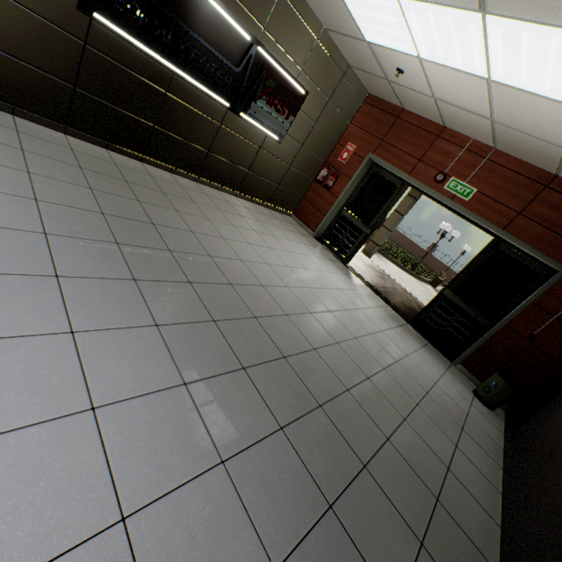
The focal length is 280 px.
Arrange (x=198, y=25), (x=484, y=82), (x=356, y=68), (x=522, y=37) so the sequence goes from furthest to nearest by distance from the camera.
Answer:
(x=356, y=68), (x=198, y=25), (x=484, y=82), (x=522, y=37)

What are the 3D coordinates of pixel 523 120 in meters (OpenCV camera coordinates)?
(3.12, -2.06, 3.61)

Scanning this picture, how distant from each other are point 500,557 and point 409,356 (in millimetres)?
2374

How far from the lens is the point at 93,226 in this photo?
250 centimetres

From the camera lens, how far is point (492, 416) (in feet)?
13.6

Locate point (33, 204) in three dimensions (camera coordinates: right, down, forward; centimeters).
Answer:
(-203, -63, 230)

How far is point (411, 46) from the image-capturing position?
368 centimetres

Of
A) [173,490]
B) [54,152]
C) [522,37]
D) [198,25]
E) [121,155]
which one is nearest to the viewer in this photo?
[173,490]

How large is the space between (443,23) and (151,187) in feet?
12.8

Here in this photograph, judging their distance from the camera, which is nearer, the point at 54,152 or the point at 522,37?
the point at 522,37

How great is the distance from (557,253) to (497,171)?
1630 millimetres

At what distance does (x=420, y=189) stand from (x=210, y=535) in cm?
633

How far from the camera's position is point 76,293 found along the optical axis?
1.84 metres

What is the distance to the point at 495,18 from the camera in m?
2.50

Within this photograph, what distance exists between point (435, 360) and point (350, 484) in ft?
11.9

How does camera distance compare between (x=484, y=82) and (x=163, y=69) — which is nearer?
(x=484, y=82)

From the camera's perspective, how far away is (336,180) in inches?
266

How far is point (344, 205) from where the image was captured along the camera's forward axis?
6883 mm

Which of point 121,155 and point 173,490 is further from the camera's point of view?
point 121,155

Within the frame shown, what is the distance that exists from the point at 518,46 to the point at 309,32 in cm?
338

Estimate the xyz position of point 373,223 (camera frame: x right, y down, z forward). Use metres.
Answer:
(2.11, -1.31, 6.41)

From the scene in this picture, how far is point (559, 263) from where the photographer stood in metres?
4.29

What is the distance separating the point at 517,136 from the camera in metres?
4.05
